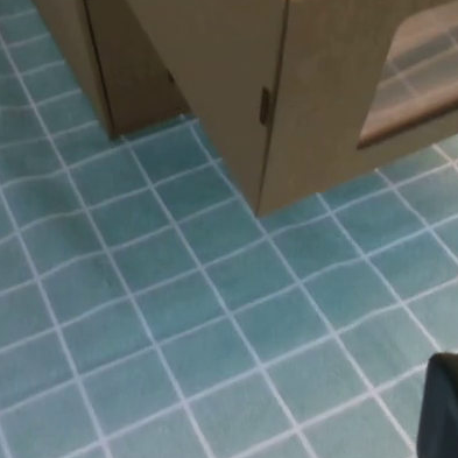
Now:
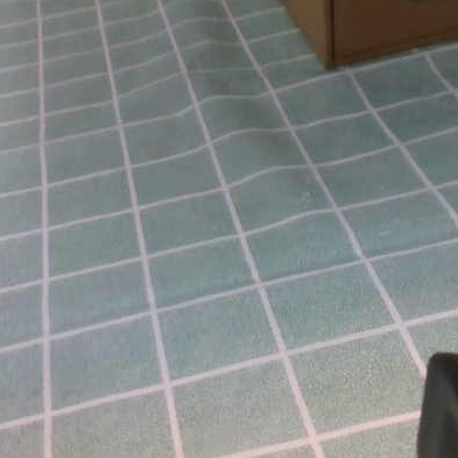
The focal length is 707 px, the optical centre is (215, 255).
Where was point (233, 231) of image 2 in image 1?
[50, 324]
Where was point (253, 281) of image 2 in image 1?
[72, 374]
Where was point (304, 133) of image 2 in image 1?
[98, 214]
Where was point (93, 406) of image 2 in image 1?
out of view
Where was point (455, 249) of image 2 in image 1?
[218, 327]
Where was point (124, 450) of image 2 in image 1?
out of view
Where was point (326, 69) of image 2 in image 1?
[110, 139]
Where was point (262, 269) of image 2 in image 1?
[78, 362]
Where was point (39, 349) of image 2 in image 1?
out of view
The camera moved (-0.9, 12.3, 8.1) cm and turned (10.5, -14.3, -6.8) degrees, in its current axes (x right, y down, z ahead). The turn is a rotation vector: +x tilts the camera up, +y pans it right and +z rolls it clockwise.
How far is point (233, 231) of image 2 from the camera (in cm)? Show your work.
Match in image 1: (50, 324)
Lens distortion: small
Without the rotation = (50, 324) rotated by (-10.5, 14.3, 6.8) degrees = (212, 445)
Parallax in y = 445 − 231 = 214 px
Pixels from centre = 445 − 255 = 190 px
Depth = (focal length × move down − pixels from centre × move ahead) / parallax = (707 × 12.3 − 190 × 8.1) / 214 = (8696.1 − 1539) / 214 = 7157.1 / 214 = 33.4 cm
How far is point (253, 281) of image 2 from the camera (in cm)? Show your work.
Match in image 1: (72, 374)
Lens distortion: small
Without the rotation = (72, 374) rotated by (-10.5, 14.3, 6.8) degrees = (227, 501)
Parallax in y = 501 − 281 = 220 px
Pixels from centre = 501 − 255 = 246 px
Depth = (focal length × move down − pixels from centre × move ahead) / parallax = (707 × 12.3 − 246 × 8.1) / 220 = (8696.1 − 1992.6) / 220 = 6703.5 / 220 = 30.5 cm
